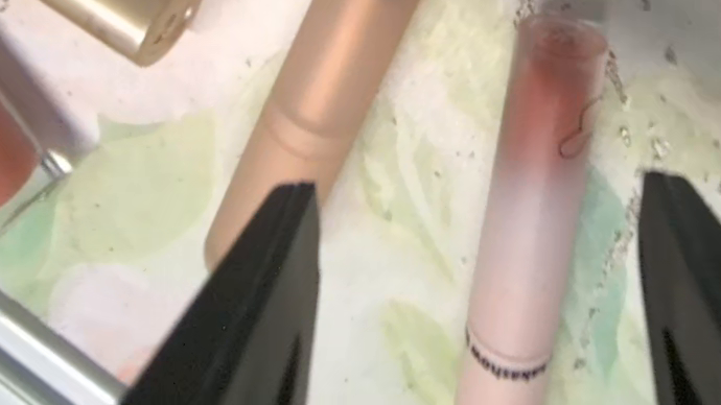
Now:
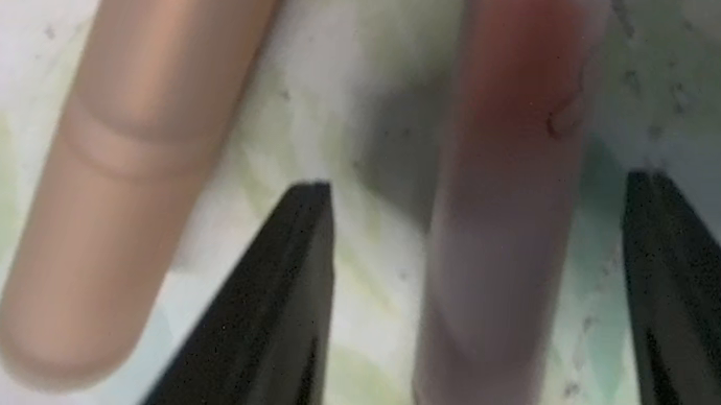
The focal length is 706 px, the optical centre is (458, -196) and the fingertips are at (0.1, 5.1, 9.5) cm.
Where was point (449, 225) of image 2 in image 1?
[494, 222]
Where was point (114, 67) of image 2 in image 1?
[300, 86]
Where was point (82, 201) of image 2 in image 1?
[275, 170]
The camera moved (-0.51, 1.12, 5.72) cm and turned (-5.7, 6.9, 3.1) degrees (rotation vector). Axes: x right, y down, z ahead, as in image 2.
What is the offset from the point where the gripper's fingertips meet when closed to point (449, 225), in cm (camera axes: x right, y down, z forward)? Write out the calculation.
Match in image 1: (494, 222)
Lens distortion: small, but non-square pixels can throw off triangulation
Depth by eye ~ 8.8 cm
Right of the camera ~ -0.1 cm
Down from the camera ~ 4.9 cm
Offset = (right, down, depth) - fingertips = (-0.1, 4.9, 8.8) - (0.1, 5.1, 9.5) = (-0.2, -0.2, -0.7) cm
Between the fingers? yes
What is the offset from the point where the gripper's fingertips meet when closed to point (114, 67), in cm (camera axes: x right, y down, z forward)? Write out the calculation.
Match in image 1: (300, 86)
Lens distortion: small
With the camera's turn undone = (300, 86) rotated by (5.7, -6.9, -3.1) degrees = (229, 25)
Shift in x = 229 - 114 = 115 px
Pixels from centre = 229 - 458 = -229 px
Depth = (focal length * move right - pixels from centre * move ahead) / shift = (706 * (-0.51) - (-229) * 5.72) / 115 = (-360.06 - (-1309.88)) / 115 = 949.82 / 115 = 8.3 cm
Right of the camera ~ -4.0 cm
Down from the camera ~ 2.9 cm
Offset = (right, down, depth) - fingertips = (-4.0, 2.9, 8.3) - (0.1, 5.1, 9.5) = (-4.1, -2.2, -1.2) cm
Between the fingers? no
